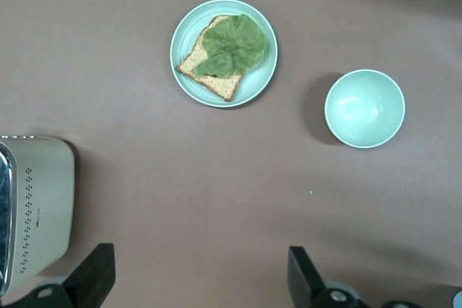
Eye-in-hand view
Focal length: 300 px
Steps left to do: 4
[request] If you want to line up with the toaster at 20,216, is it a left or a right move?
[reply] Left, I think.
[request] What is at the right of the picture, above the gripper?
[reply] An empty mint green bowl
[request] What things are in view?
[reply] Plate, bread, green leaf, bowl, toaster, gripper fingers
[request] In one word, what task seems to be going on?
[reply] Sandwich-making
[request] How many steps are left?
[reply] There are 4 steps left.
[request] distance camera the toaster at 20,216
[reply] It's roughly 44.1 cm from the lens.
